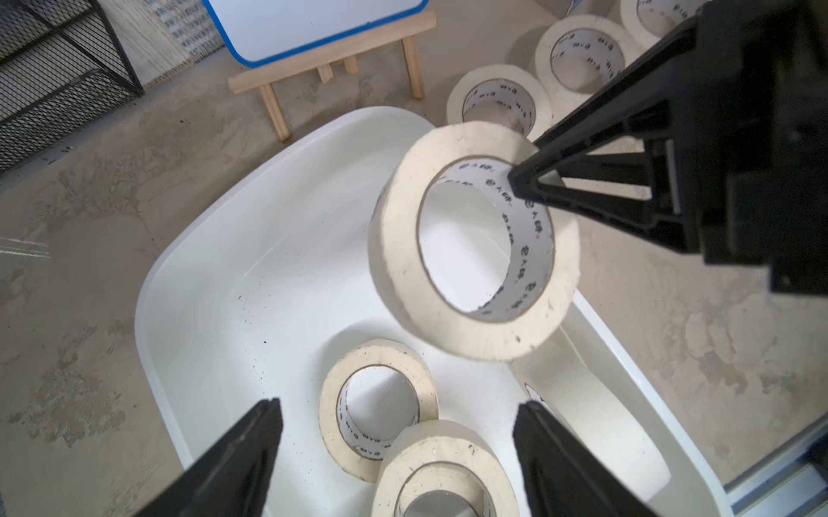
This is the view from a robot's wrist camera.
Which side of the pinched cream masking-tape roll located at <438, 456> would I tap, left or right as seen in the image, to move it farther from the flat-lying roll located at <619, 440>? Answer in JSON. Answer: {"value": "right"}
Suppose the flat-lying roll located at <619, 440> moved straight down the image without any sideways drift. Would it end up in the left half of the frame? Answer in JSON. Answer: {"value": "no"}
